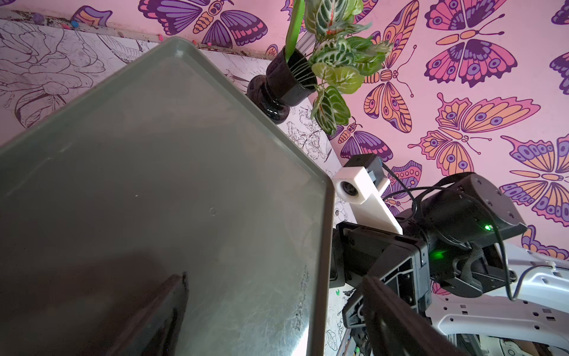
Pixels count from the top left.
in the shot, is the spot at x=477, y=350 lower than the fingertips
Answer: yes
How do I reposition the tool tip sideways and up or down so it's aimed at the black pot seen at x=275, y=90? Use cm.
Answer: 0.1cm right and 5.1cm up
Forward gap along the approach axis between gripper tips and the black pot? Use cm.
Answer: 33.0cm
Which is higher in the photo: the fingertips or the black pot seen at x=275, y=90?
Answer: the black pot seen at x=275, y=90
